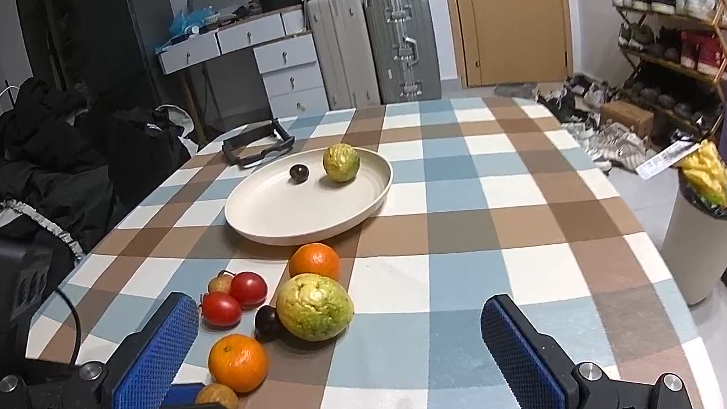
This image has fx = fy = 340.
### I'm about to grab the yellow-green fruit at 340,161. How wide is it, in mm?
44 mm

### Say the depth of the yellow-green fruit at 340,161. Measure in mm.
400 mm

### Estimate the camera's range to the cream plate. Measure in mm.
411 mm

